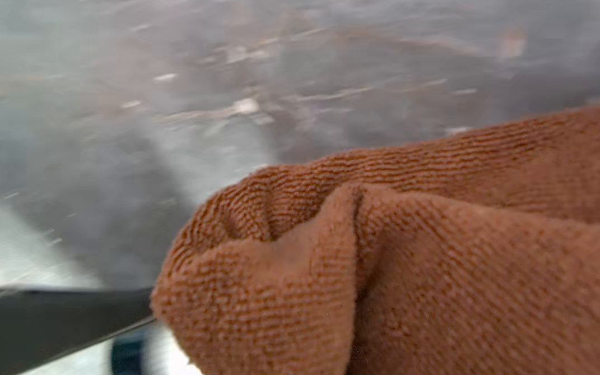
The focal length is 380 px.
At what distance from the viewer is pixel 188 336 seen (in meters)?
0.075

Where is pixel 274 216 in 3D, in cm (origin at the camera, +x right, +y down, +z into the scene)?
(-0.7, 0.7, 10.0)

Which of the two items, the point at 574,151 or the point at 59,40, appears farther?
the point at 59,40

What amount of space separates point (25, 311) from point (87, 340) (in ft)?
0.058

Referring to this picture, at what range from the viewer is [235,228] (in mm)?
94

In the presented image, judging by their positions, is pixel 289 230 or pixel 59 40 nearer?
pixel 289 230

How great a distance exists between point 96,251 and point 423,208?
5.59 inches

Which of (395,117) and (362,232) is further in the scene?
(395,117)

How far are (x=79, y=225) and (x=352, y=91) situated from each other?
0.132 meters

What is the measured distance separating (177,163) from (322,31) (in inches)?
2.71

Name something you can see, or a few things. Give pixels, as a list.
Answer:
- cloth [512,308]

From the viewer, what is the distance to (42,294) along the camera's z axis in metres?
0.103

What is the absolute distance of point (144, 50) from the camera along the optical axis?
0.430 feet

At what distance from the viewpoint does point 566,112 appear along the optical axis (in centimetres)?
9.4

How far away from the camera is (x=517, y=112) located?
0.328 ft

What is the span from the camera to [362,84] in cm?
11.0

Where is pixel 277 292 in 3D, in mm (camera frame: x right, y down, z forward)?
(-5, 19, 73)

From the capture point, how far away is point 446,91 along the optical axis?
10.4 cm
